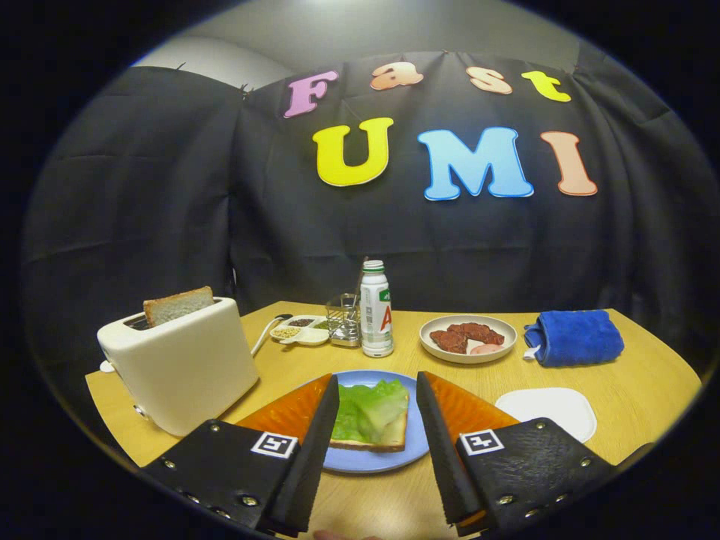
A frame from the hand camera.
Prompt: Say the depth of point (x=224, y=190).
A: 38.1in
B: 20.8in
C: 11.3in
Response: A

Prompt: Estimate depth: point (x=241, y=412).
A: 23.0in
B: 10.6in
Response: B

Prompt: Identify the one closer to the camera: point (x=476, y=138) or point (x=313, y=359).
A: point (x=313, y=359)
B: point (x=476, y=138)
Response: A

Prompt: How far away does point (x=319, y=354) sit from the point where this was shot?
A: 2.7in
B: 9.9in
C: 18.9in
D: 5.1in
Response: C

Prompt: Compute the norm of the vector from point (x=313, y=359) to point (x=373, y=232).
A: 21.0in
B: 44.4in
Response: A

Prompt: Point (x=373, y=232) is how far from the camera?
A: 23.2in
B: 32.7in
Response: B

